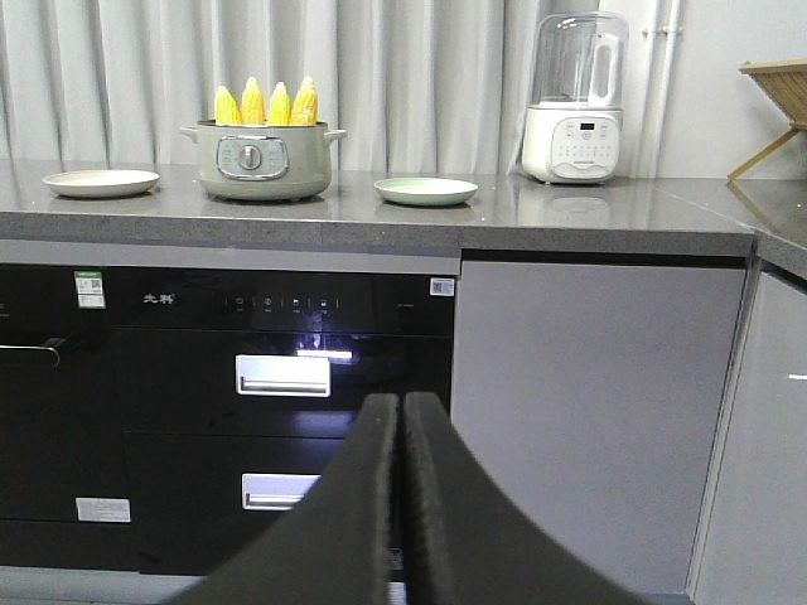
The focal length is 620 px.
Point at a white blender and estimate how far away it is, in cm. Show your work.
Location: (573, 126)
Edge pixels: (532, 94), (620, 100)
Size in pixels = sqrt((620 - 532)^2 + (100 - 94)^2) = 88 px
True size: about 21.1 cm
Depth = focal length * true size / size in pixels = 620 * 21.1 / 88 = 148.7 cm
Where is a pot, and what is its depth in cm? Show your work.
Location: (247, 163)
Edge pixels: (261, 200), (263, 127)
Size in pixels = sqrt((263 - 261)^2 + (200 - 127)^2) = 73 px
True size: about 12.3 cm
Depth = focal length * true size / size in pixels = 620 * 12.3 / 73 = 104.5 cm
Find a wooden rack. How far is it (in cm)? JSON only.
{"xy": [783, 78], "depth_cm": 132.4}
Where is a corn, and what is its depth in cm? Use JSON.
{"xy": [228, 114], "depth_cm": 116.5}
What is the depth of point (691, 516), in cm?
120.4
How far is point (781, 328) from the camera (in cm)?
96.8
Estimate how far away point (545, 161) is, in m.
1.418
